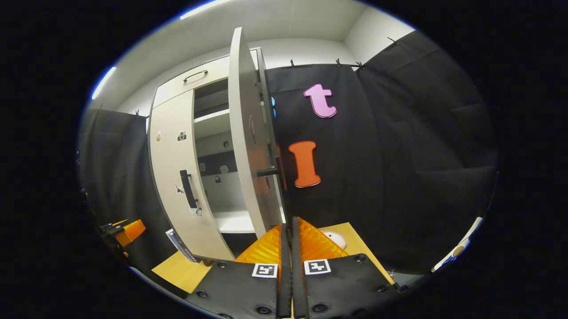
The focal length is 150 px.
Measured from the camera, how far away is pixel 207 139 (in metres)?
0.70

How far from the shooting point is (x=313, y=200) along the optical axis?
891 mm

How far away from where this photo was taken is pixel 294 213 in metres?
0.90

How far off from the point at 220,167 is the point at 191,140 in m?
0.37

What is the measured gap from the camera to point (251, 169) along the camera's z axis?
6.76 inches

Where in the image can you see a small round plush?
(333,239)

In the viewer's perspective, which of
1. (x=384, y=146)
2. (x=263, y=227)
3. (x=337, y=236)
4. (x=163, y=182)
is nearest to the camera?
(x=263, y=227)

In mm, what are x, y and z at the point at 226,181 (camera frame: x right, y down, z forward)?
(-316, 117, 722)

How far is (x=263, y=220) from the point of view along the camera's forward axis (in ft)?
0.57

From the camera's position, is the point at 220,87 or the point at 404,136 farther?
the point at 404,136

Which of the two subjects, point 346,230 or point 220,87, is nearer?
point 220,87

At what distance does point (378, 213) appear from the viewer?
2.899ft

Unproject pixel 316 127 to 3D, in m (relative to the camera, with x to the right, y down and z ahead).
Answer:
(0.203, -0.259, 0.867)

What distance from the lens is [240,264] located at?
0.06 metres

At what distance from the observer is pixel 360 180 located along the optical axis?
2.874 ft

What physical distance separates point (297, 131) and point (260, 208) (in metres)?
0.76

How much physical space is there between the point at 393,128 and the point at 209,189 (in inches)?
48.62

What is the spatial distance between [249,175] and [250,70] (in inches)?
10.33
